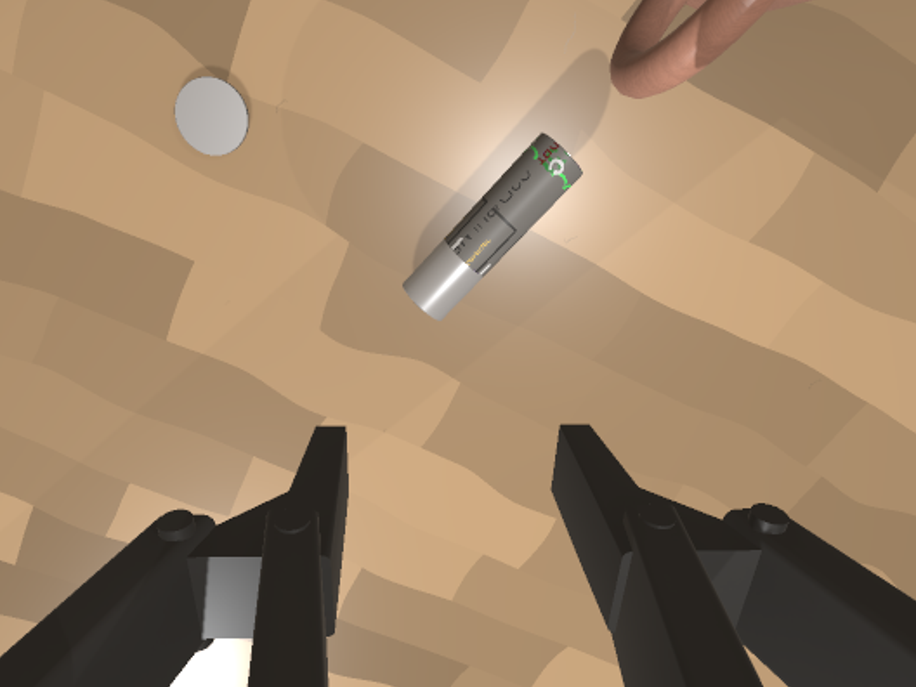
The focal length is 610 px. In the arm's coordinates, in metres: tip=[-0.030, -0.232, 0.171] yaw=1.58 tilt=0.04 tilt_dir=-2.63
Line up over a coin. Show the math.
Coin: pixel (212, 115)
Spot straight below the gripper: (429, 302)
Gap right in the image ≈ -0.069 m
Gap up in the image ≈ 0.055 m
Image right, in the arm's axes = (cos(yaw), sin(yaw)) = (cos(1.58), sin(1.58)) = (-0.009, 1.000)
Image up, in the arm's axes = (-sin(yaw), cos(yaw)) = (-1.000, -0.009)
Move = gap right × image right + gap up × image up = -0.069 × (-0.009, 1.000) + 0.055 × (-1.000, -0.009) = (-0.054, -0.069) m
Target = tip + move = (-0.030, -0.232) + (-0.054, -0.069) = (-0.084, -0.301) m
Distance to move = √((-0.054)² + (-0.069)²) = 0.088 m
Lined up before moving (within 0.02 m)? 0.088 ≥ 0.02, so no
